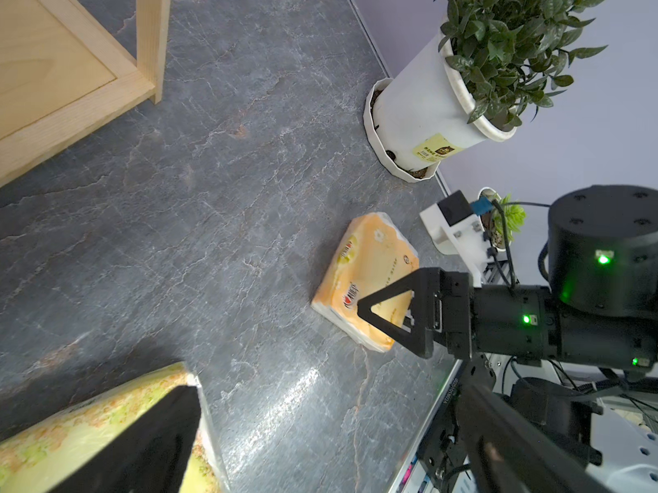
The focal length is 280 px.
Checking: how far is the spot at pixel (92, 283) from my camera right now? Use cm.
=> 20.8 cm
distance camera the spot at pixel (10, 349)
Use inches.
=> 7.1 in
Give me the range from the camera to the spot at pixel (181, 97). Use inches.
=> 10.8 in
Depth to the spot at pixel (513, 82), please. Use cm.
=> 31.3 cm
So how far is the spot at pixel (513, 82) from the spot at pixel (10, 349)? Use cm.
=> 49.8 cm
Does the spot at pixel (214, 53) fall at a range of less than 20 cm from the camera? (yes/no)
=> no
